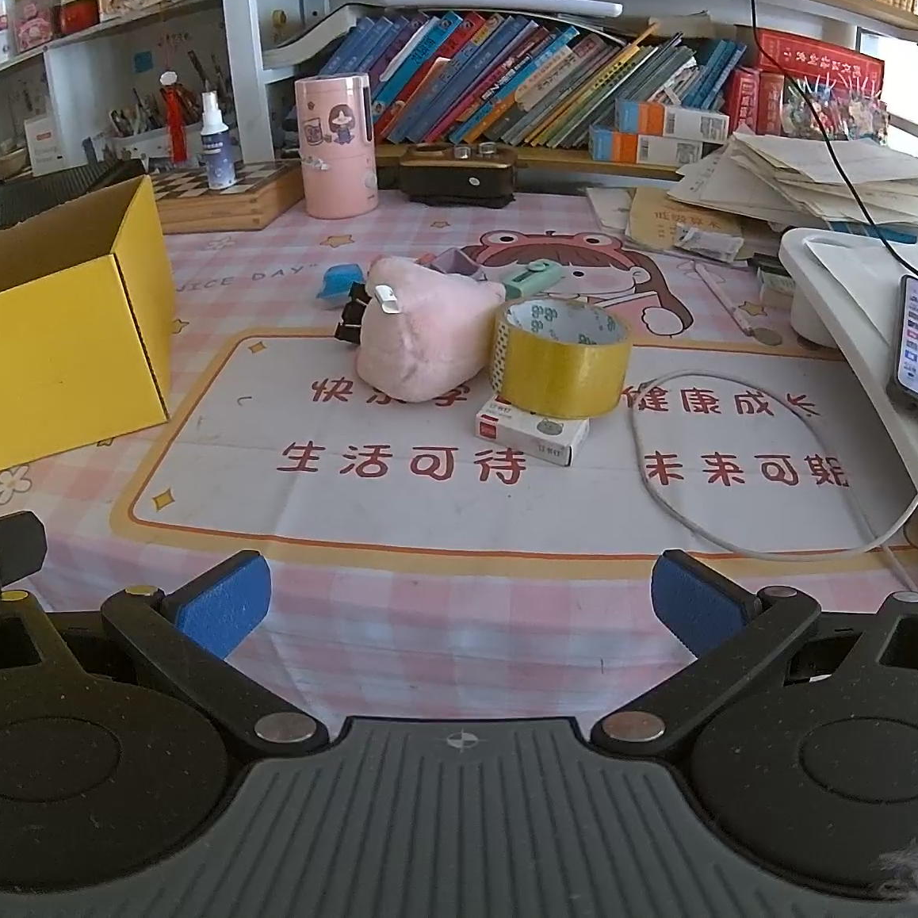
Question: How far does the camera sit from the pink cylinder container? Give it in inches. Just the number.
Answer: 22.4

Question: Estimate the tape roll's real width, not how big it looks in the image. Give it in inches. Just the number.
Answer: 2.9

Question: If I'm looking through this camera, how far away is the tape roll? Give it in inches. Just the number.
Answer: 12.0

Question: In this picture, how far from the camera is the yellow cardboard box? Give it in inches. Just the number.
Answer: 10.8

